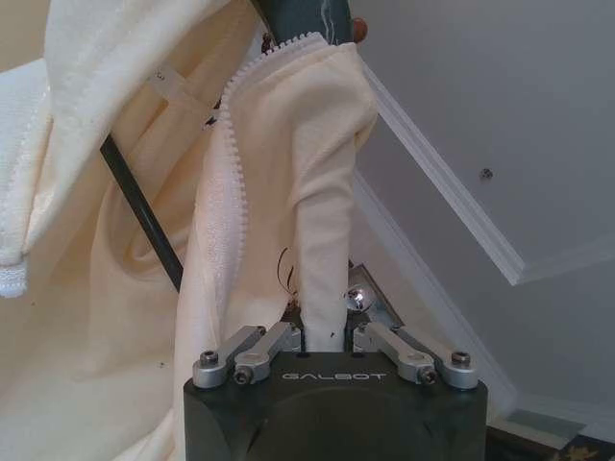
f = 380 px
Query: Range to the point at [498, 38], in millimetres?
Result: About 1931 millimetres.
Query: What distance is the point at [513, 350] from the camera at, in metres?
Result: About 3.036 metres.
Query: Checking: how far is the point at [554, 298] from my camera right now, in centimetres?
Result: About 236.3 centimetres.
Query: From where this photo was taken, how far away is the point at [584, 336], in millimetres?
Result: About 2312 millimetres.
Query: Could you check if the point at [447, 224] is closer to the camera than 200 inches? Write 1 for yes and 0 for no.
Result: 1
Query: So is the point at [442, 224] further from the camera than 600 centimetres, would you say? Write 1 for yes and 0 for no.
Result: 0
